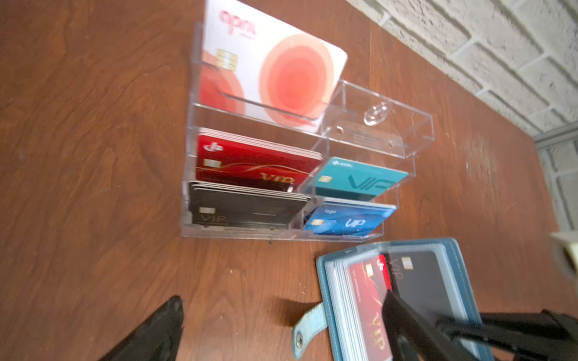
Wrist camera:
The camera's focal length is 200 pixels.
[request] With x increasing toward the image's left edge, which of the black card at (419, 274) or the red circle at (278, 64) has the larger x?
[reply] The red circle
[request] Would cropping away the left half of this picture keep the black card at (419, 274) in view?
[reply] Yes
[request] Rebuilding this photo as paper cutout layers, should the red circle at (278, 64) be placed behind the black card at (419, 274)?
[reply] No
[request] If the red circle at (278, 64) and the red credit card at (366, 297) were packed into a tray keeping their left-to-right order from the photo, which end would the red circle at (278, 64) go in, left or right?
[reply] Left
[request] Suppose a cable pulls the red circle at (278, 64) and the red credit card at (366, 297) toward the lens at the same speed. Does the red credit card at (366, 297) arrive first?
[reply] No
